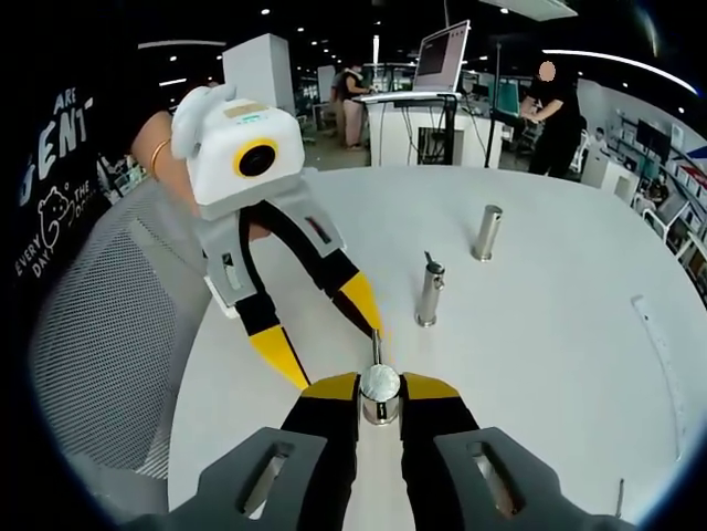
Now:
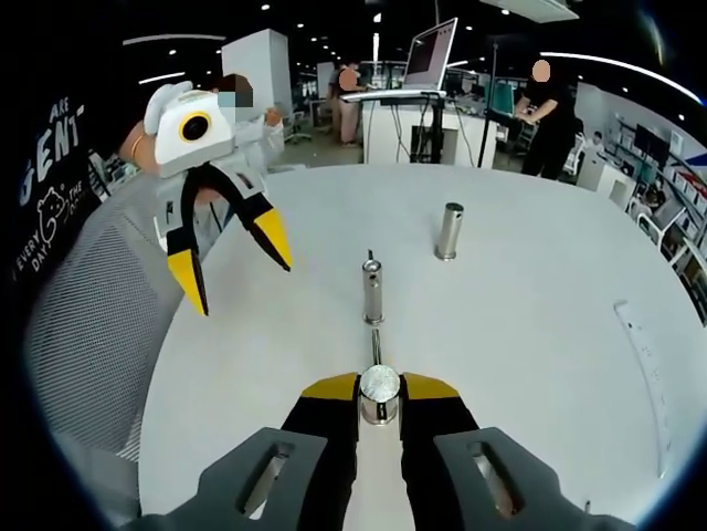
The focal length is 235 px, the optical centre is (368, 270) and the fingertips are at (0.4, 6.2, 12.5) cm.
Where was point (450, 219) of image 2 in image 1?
[489, 221]
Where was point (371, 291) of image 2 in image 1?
[433, 293]
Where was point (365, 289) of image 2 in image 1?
[424, 291]
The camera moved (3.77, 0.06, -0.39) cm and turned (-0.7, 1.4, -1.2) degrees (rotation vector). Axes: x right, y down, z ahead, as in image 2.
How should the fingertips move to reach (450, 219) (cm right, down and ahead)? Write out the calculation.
In image 1: (489, 221)
Lens distortion: too large to triangulate
Depth by eye: about 22.3 cm
Right of the camera: about 8.2 cm
Down from the camera: about -5.1 cm
Offset = (right, down, depth) - fingertips = (8.2, -5.1, 22.3) - (0.4, 6.2, 12.5) = (7.8, -11.3, 9.8) cm
Would the fingertips close on that exact spot? no
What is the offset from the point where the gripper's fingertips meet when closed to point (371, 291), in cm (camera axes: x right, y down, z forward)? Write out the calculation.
In image 1: (433, 293)
Lens distortion: small
Without the rotation = (433, 293) rotated by (0.7, -1.4, 1.2) degrees = (426, 291)
Shift in x = 426 - 371 = 55 px
Pixels from centre = 426 - 368 = 58 px
Depth = (focal length * move right - pixels from centre * move ahead) / shift = (235 * 3.77 - 58 * (-0.39)) / 55 = (885.95 - (-22.62)) / 55 = 908.57 / 55 = 16.5 cm
Right of the camera = (x - centre x) * depth / focal length = (371 - 368) * 16.5 / 235 = 0.2 cm
Down from the camera = (y - centre y) * depth / focal length = (291 - 270) * 16.5 / 235 = 1.5 cm
Offset = (right, down, depth) - fingertips = (0.2, 1.5, 16.5) - (0.4, 6.2, 12.5) = (-0.2, -4.7, 4.0) cm
Would the fingertips close on that exact spot? no
